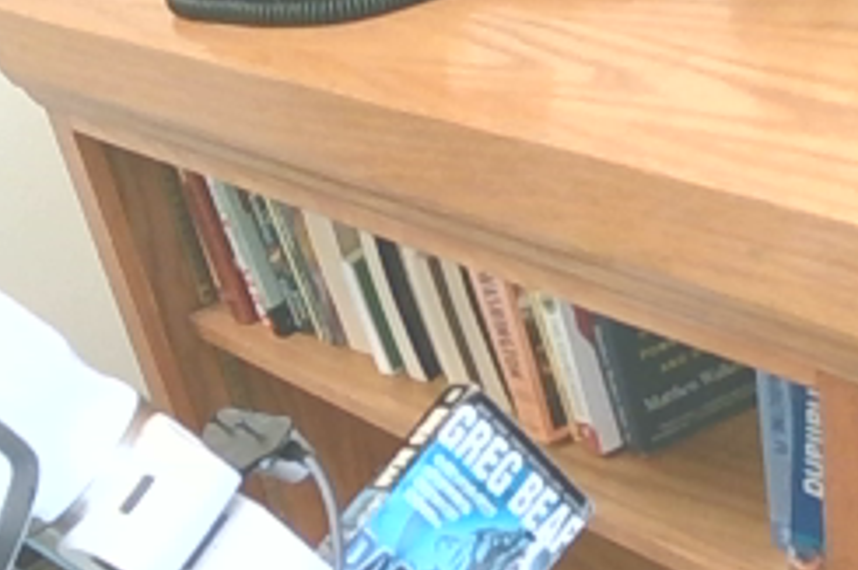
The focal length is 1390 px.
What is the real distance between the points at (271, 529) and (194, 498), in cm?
3.6
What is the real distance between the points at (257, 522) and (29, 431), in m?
0.11
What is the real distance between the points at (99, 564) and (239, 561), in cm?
6.8
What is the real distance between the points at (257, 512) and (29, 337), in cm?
12.8
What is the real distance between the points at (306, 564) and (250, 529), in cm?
2.9
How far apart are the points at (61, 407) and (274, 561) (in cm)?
11.8
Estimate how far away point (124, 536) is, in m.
0.61
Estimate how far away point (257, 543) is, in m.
0.61
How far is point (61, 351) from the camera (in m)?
0.63
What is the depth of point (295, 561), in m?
0.62
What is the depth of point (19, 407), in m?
0.60
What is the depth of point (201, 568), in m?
0.61
